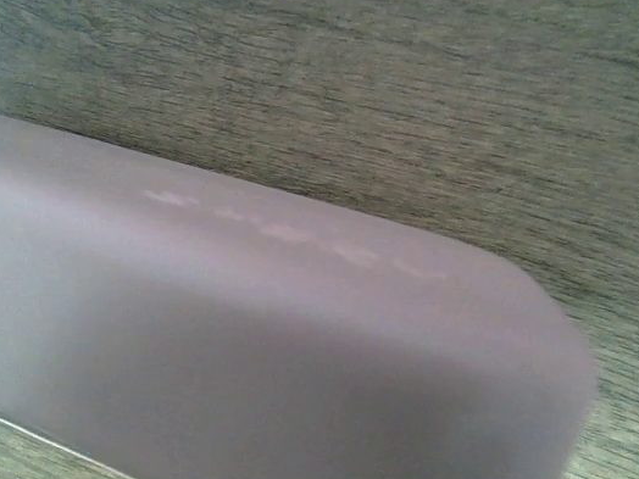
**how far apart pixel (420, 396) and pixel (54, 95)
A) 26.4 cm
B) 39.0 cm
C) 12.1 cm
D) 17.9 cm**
C

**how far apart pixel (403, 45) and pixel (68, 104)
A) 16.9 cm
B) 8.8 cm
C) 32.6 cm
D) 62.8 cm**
B

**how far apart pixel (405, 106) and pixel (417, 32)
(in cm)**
1.5 cm

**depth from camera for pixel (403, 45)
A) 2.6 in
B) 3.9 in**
B

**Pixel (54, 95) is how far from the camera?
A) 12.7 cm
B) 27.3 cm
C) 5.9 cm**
A

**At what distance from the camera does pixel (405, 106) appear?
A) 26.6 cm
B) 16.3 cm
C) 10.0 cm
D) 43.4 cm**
C

